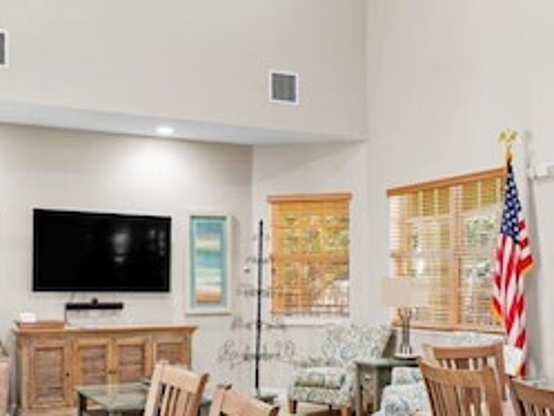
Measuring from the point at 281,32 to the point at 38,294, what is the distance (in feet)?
11.8

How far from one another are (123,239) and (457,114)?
3638mm

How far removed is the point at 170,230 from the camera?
8.66 meters

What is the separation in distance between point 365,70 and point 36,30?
336 cm

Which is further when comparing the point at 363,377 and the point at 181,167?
the point at 181,167

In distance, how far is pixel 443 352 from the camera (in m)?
3.81

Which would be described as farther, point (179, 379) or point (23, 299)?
point (23, 299)

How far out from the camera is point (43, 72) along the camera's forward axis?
23.5ft

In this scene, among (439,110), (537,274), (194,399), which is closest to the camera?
(194,399)

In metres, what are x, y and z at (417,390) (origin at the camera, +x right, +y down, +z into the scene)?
(0.93, 1.21, 5.09)

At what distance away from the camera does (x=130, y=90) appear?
24.6 ft

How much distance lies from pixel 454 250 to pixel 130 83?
3372 millimetres

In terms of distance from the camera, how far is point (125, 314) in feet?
27.4

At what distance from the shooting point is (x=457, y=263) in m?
7.24

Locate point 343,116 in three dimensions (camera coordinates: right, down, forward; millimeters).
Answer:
(712, -940, 8449)

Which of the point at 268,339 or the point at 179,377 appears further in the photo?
the point at 268,339

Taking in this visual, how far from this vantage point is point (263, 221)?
354 inches

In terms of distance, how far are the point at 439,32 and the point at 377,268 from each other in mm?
2396

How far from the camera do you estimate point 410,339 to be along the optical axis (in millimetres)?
7704

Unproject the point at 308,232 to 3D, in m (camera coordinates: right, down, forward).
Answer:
(0.35, 0.29, 8.81)

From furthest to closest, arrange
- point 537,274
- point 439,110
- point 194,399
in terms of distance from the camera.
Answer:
point 439,110, point 537,274, point 194,399

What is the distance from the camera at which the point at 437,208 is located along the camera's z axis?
7.51 metres

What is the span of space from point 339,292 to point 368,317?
0.53m
